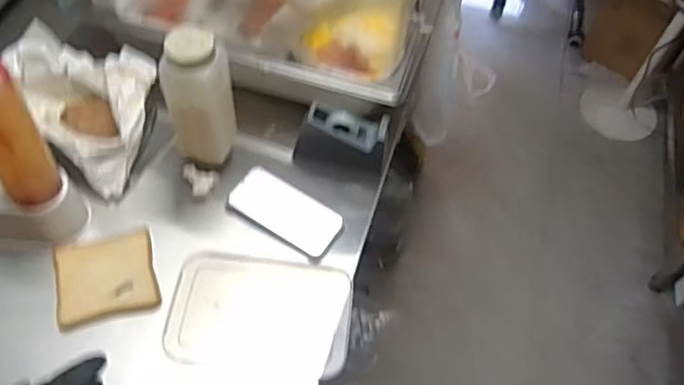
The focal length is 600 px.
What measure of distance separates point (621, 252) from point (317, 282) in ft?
4.73

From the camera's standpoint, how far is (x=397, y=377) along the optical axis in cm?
161.3

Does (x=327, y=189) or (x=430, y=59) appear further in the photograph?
(x=430, y=59)

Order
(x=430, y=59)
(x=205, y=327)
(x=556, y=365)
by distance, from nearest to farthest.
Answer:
1. (x=205, y=327)
2. (x=430, y=59)
3. (x=556, y=365)

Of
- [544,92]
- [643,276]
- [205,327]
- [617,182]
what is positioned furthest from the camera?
[544,92]

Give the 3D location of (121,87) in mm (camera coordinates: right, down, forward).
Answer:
(-333, -159, 913)

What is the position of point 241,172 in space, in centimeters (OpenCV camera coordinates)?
(-15.3, -3.0, 91.7)

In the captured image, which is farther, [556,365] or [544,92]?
[544,92]

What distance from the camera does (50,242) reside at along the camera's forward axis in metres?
0.81

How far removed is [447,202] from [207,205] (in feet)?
3.80

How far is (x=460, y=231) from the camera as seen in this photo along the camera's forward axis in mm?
1895

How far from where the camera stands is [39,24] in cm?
97.2

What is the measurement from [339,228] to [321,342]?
0.574 feet

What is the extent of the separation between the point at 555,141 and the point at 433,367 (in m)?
1.11

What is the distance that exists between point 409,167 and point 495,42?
1.36m

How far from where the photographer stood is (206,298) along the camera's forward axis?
0.81m

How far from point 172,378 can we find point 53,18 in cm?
230.9

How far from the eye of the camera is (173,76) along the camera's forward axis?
75.7 centimetres

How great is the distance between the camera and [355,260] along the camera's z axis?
851 mm

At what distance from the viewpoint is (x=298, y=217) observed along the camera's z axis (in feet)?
2.92

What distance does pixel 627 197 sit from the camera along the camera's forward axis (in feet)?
6.73

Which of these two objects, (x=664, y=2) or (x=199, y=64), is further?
(x=664, y=2)

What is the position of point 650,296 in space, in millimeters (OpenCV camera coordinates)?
(955, 323, 1873)
